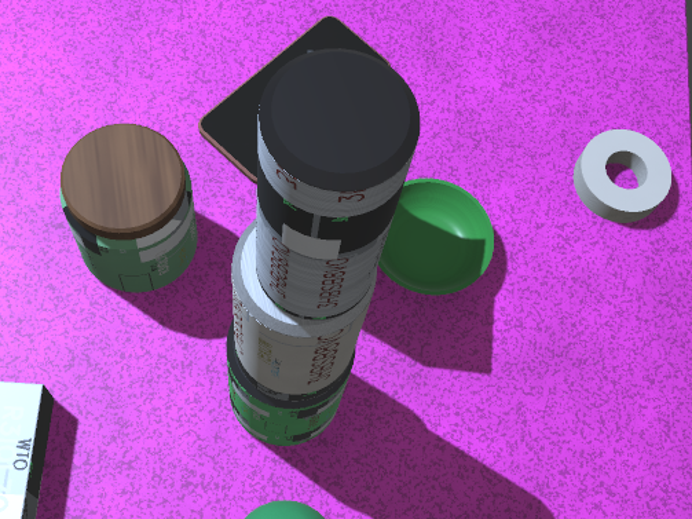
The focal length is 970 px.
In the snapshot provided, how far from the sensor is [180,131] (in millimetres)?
721

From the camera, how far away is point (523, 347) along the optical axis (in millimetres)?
681

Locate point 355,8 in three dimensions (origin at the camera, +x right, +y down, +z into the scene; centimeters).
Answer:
(0.8, -19.8, 77.7)

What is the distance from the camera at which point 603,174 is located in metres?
0.718

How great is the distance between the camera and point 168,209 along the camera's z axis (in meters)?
0.587

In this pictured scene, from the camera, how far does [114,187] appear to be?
58.9 cm

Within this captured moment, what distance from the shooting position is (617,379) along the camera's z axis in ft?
2.225

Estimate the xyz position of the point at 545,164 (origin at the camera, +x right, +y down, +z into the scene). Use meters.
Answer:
(0.151, -0.072, 0.739)

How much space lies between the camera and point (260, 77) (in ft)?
2.412

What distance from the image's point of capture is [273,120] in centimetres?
31.1

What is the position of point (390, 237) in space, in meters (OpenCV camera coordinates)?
(0.031, -0.016, 0.697)

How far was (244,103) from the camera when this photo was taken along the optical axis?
725mm
